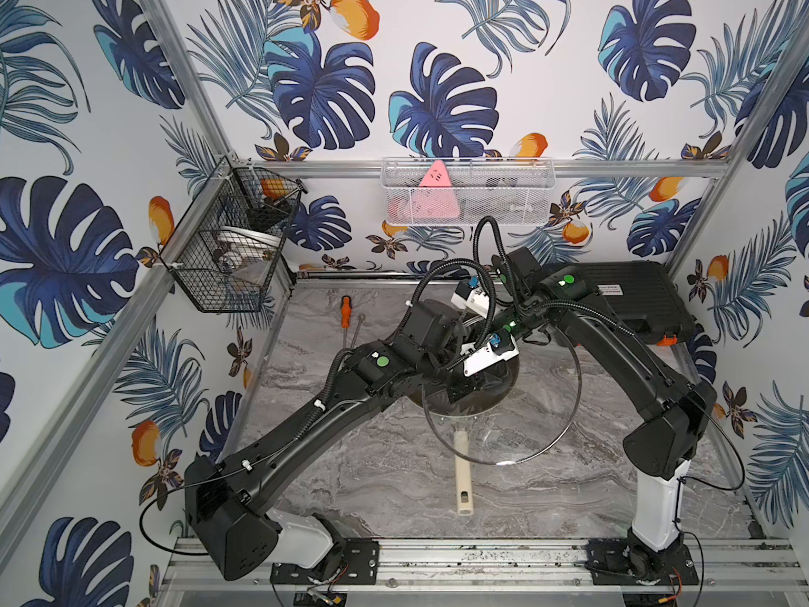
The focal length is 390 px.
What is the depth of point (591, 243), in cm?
115.5
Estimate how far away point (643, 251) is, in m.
1.185
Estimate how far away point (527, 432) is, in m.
0.936
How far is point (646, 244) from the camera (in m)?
1.165
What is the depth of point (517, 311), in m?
0.655
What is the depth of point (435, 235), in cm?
113.5
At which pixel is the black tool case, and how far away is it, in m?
(643, 289), 1.134 m
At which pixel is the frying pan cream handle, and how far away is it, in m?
(461, 440), 0.833 m
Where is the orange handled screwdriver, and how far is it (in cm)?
(346, 310), 115.0 cm
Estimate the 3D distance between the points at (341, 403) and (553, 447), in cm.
60.1
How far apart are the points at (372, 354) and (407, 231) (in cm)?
68.3
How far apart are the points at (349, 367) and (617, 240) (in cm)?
93.6
